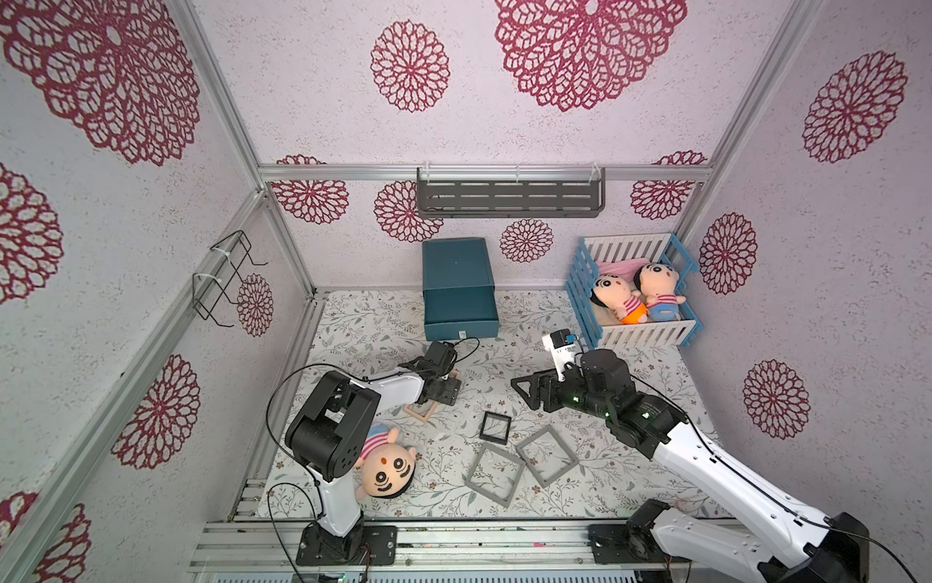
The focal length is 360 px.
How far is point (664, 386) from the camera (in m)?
1.002
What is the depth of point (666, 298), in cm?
103.8
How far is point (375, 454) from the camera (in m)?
0.806
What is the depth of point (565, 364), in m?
0.659
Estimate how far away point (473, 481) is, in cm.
84.4
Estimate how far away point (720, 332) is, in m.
0.969
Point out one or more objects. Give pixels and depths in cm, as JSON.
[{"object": "plush doll blue pants", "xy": [657, 281], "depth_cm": 104.5}, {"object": "blue white toy crib", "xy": [624, 290], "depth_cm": 103.8}, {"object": "plush doll orange pants", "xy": [612, 292], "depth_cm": 104.9}, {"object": "black brooch box", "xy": [495, 427], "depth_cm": 93.0}]
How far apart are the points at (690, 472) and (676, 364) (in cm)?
63.7
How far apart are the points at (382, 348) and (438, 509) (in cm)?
47.8
